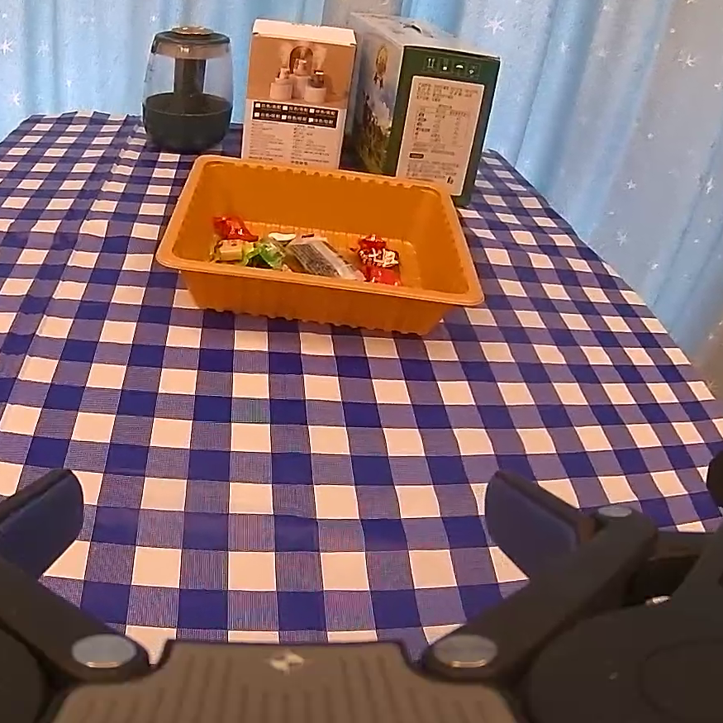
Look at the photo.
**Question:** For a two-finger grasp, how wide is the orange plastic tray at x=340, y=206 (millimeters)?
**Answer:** Looks like 271 mm.

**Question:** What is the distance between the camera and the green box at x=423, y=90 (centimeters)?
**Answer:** That's 67.5 cm.

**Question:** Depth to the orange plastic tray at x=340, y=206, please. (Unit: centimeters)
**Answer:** Looks like 65.6 cm.

